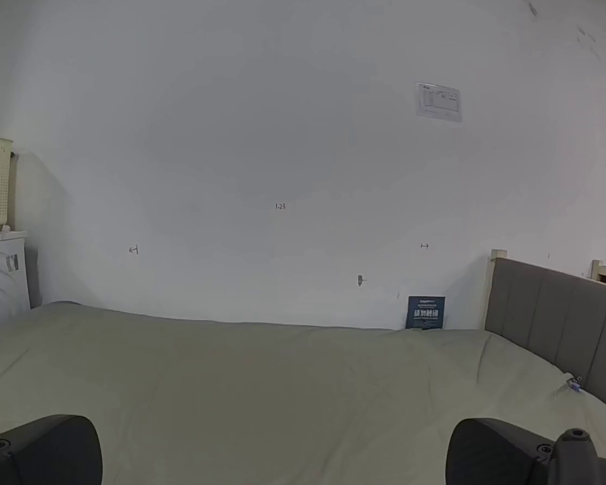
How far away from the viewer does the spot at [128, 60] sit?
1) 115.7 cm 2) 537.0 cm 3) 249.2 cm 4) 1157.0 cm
1)
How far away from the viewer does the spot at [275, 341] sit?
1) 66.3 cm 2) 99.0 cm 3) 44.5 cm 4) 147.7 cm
2)
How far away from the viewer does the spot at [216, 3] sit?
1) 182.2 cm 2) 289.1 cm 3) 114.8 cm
3)
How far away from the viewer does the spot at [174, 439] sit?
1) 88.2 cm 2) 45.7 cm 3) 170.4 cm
2)
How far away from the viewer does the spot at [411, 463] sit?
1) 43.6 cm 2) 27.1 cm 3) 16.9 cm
1)
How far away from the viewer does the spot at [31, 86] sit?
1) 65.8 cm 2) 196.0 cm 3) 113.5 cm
3)
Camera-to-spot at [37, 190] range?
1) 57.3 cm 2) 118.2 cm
2)
